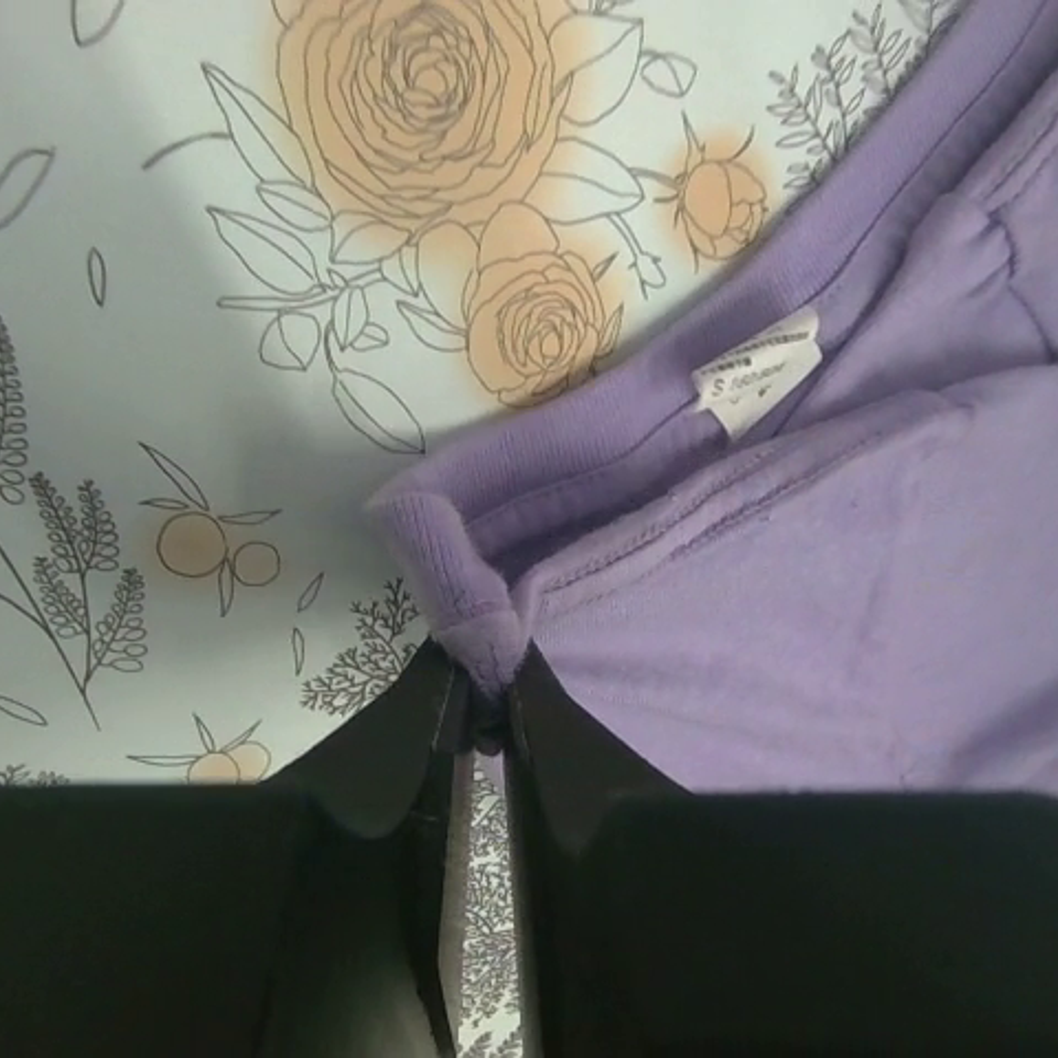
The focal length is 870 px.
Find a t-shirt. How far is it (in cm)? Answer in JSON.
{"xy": [926, 578], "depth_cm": 21.7}
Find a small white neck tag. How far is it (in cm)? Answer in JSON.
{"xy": [750, 380], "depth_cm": 16.4}
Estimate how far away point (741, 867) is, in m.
0.032
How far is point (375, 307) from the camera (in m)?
0.134
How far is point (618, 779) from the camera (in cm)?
8.2
